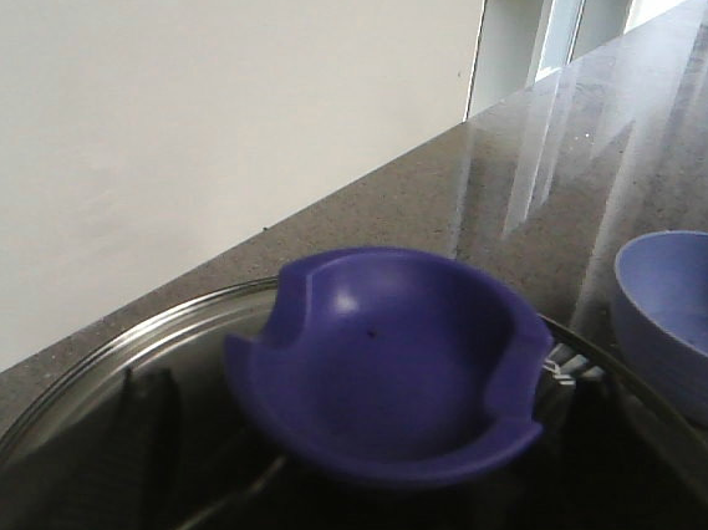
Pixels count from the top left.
The light blue bowl at pixel (693, 309) lies ahead of the gripper tips, along the gripper axis, by 29.1 cm.
The left-right offset of the light blue bowl at pixel (693, 309) with respect to the end effector is 22.7 cm right.
